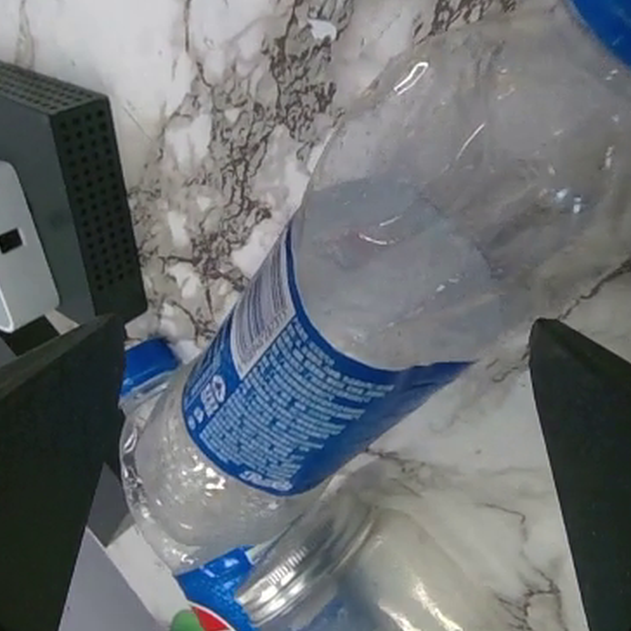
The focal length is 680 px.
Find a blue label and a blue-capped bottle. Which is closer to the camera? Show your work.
Blue label: at (279, 408), depth ≈ 16.1 cm
Blue-capped bottle: at (487, 179), depth ≈ 11.1 cm
Compare the depths: 11.1 < 16.1
Closer: blue-capped bottle
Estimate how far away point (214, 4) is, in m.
0.200
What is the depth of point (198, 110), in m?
0.224
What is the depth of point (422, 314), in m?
0.129
